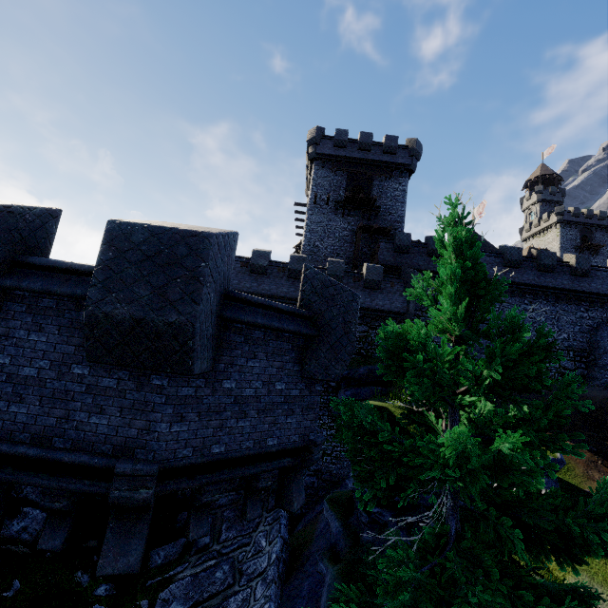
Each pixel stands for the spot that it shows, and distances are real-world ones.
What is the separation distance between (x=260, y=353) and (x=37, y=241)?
3.89 m

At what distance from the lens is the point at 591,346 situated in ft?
86.9

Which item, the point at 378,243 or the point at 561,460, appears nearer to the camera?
the point at 561,460

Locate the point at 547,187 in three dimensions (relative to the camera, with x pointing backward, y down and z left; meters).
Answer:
(-70.00, -26.80, -56.11)

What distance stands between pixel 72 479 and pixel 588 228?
82290mm

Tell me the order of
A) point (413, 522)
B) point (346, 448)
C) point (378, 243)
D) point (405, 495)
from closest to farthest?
point (405, 495) < point (413, 522) < point (346, 448) < point (378, 243)

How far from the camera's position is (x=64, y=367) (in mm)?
4195

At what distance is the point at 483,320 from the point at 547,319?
2762 cm

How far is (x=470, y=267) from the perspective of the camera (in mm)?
5980

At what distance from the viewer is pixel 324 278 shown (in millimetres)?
6215

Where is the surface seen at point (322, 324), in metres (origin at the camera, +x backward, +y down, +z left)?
(-6.06, 0.41, -0.37)

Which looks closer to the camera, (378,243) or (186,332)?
(186,332)

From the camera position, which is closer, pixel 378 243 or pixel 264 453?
pixel 264 453

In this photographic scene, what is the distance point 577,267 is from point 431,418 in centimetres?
2980

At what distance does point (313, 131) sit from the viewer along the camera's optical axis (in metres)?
31.1

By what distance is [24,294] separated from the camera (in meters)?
4.35

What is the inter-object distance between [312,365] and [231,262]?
252 cm

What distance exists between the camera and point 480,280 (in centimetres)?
607

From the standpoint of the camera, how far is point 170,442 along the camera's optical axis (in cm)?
415

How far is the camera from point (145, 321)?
11.9 feet

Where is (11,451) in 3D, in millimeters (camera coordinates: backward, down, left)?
(-3898, 1894, 3746)

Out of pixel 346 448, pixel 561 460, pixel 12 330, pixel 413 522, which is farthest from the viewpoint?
pixel 346 448

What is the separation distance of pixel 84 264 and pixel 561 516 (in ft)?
26.3
